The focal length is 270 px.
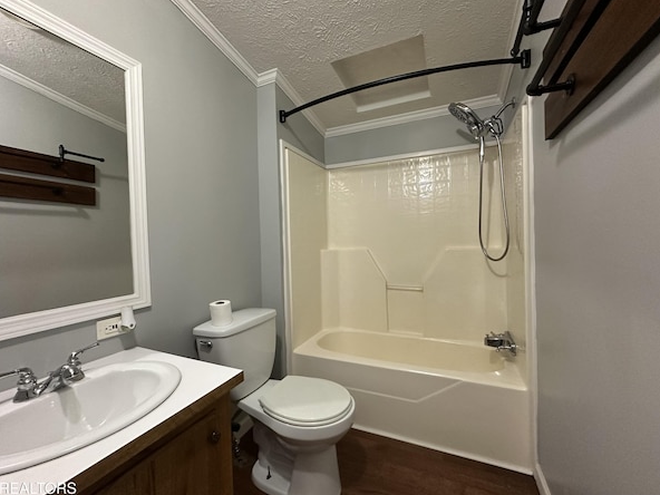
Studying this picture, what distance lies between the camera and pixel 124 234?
1.03m

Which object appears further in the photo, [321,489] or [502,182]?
[502,182]

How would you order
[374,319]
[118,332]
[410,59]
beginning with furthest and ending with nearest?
[374,319] > [410,59] > [118,332]

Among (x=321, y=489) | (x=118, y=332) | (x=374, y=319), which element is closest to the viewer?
(x=118, y=332)

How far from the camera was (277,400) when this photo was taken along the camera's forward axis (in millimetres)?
1260

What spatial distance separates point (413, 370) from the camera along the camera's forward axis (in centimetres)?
161

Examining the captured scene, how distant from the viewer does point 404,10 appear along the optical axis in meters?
1.33

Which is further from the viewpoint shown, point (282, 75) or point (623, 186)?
point (282, 75)

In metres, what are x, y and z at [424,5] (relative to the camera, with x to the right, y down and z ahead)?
(0.45, -1.17, 1.30)

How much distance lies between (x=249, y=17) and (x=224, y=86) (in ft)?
1.20

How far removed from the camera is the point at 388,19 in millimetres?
1379

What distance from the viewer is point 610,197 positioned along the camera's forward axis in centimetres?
69

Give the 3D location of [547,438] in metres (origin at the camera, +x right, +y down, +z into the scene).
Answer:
(0.95, 0.83, 1.21)

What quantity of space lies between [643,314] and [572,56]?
727 mm

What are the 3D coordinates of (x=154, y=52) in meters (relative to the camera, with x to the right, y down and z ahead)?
(-0.78, -0.86, 1.15)

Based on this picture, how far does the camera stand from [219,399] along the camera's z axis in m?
0.79

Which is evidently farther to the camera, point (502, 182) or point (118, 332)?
point (502, 182)

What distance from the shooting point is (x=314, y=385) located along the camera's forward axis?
4.60 ft

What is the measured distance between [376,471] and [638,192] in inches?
62.6

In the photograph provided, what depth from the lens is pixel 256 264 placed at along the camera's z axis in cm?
180

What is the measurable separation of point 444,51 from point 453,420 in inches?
84.5

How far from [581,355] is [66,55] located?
1.99m

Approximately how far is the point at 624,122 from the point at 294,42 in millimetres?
1520
